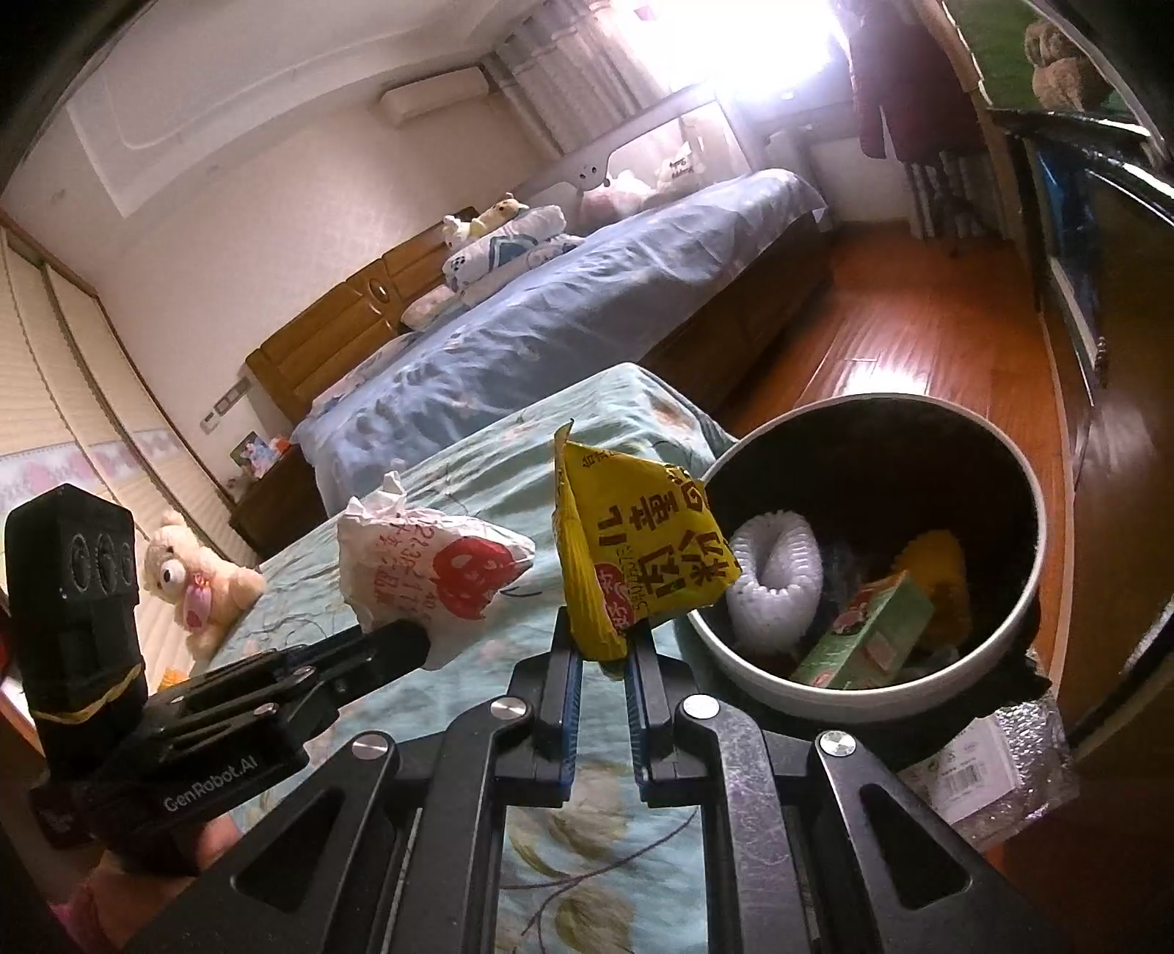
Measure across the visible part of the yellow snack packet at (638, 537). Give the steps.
Real size ≈ 4.1 cm
Edge pixels: (558, 551), (717, 525)
Size in the image = sqrt((717 - 558)^2 + (551 - 525)^2) = 161 px
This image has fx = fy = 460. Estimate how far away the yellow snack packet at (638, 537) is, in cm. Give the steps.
Distance = focal length * real size / size in the image = 460 * 4.1 / 161 = 11.7 cm
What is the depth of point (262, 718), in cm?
8.3
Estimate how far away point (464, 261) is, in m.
1.64
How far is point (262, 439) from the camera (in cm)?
188.1
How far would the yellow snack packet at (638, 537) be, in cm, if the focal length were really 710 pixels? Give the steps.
Distance = focal length * real size / size in the image = 710 * 4.1 / 161 = 18.1 cm
